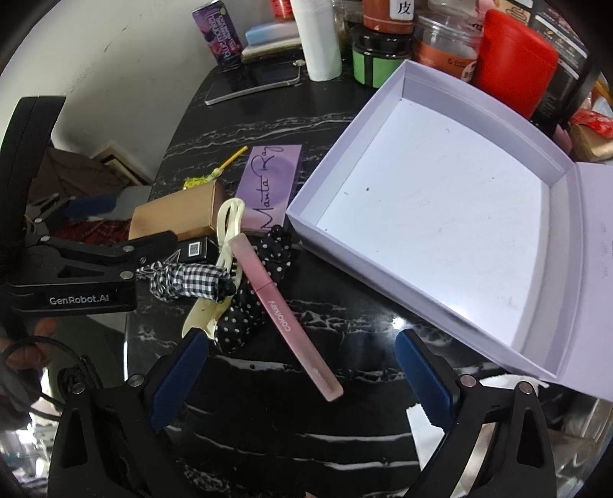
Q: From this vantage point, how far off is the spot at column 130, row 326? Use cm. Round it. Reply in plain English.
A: The distance between the lens and the spot at column 130, row 326 is 20 centimetres.
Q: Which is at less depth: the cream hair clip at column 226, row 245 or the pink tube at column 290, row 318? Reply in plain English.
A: Depth-wise, of the cream hair clip at column 226, row 245 and the pink tube at column 290, row 318, the nearer is the pink tube.
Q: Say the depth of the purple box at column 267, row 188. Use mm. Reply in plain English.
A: The z-distance from the camera to the purple box at column 267, row 188 is 187 millimetres.
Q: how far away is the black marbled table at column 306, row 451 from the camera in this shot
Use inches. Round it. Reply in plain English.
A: The estimated depth of the black marbled table at column 306, row 451 from the camera is 5 inches.
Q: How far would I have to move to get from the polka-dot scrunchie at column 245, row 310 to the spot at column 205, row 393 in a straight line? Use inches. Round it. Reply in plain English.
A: The Euclidean distance from the polka-dot scrunchie at column 245, row 310 to the spot at column 205, row 393 measures 4 inches.
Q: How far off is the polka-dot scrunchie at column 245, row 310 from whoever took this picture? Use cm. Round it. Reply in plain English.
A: Seen from the camera, the polka-dot scrunchie at column 245, row 310 lies at a depth of 16 centimetres.
